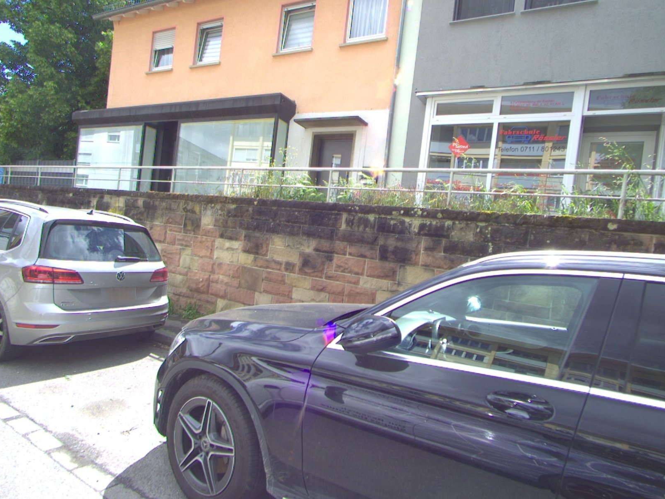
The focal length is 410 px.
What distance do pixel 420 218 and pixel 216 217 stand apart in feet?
10.4

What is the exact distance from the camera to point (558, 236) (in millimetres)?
3750

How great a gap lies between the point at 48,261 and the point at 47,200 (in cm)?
599

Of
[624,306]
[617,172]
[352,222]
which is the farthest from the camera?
[352,222]

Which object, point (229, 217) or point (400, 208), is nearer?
point (400, 208)

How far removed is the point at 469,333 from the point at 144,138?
12236 mm

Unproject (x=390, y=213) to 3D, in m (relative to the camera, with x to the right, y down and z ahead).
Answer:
(0.66, -0.39, 4.61)

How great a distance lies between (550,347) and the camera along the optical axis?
112 inches

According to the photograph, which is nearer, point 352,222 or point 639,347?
point 639,347

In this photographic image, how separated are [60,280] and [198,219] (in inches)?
97.7

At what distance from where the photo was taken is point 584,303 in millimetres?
1633

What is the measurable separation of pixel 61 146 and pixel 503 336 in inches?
723

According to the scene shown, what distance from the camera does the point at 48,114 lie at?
14.6 metres

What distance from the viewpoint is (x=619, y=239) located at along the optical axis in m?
3.54

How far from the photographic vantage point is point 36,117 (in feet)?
48.6

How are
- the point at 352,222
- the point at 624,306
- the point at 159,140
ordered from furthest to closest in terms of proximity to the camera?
the point at 159,140 > the point at 352,222 > the point at 624,306

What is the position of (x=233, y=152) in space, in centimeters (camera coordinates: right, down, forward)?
(-261, -246, 1094)

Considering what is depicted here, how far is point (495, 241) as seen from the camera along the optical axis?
4.05 metres

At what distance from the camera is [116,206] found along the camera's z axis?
7509 mm

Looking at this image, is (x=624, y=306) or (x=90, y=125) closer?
(x=624, y=306)

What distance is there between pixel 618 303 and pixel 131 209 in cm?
739

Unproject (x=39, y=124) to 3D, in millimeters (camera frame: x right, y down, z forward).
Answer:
(-10463, -4273, 14903)

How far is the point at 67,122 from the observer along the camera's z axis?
659 inches
